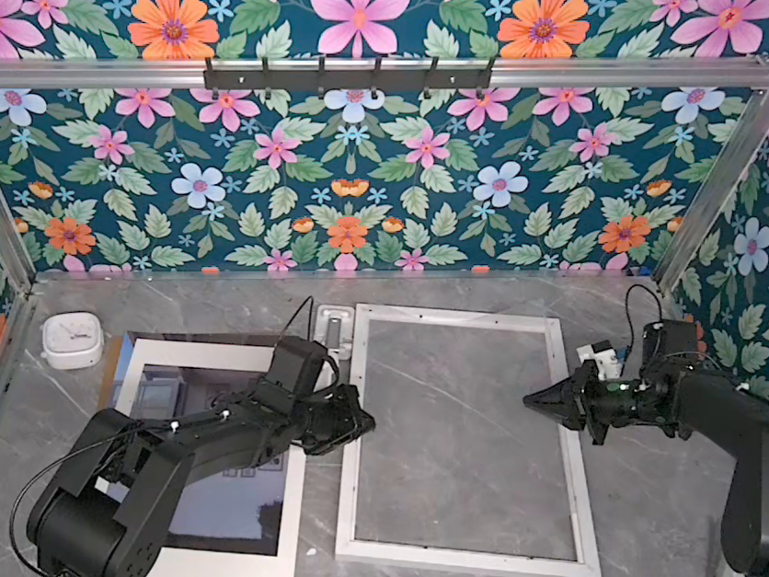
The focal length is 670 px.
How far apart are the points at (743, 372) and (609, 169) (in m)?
0.383
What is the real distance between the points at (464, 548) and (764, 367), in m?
0.537
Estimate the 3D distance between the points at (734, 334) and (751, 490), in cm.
64.4
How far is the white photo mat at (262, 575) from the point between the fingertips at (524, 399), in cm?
43.5
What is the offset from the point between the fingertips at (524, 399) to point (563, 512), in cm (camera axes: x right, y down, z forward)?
4.9, 15.4, -1.5
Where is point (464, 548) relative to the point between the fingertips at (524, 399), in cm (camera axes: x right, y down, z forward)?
-9.2, 19.9, -3.3
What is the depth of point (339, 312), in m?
1.137
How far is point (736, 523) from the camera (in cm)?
54.9
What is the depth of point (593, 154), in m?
1.070
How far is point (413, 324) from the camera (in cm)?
113.6
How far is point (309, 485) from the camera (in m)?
0.962
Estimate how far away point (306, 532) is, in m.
0.920
